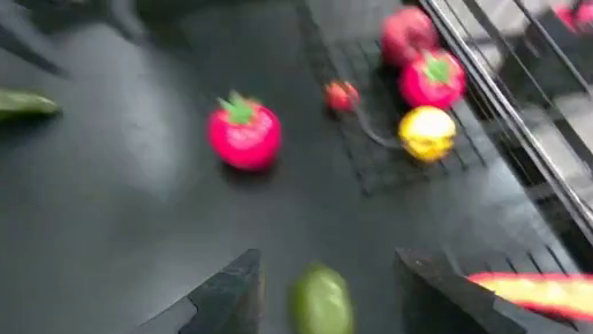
Input: Teleop here, how wide is the tomato at (x=242, y=124) so I can set the jaws? Reply in plain English.
Output: Around 73 mm, I'd say.
Input: Which is farther out, the small red fruit at (x=409, y=30) or the green avocado at (x=321, y=310)? Reply in plain English.
Output: The small red fruit, I'd say.
